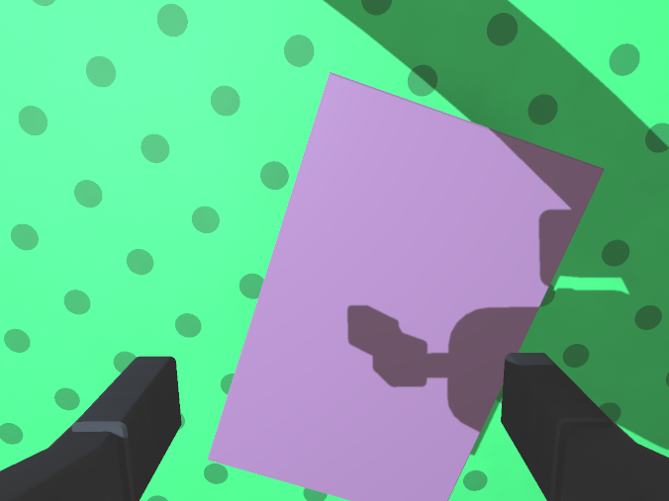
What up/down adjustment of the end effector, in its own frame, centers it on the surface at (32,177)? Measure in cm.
3.2 centimetres up in the wrist view.
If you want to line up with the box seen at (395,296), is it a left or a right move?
It's right for the box seen at (395,296).
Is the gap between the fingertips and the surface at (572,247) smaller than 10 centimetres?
No
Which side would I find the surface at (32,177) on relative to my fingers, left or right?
Confirmed: left.
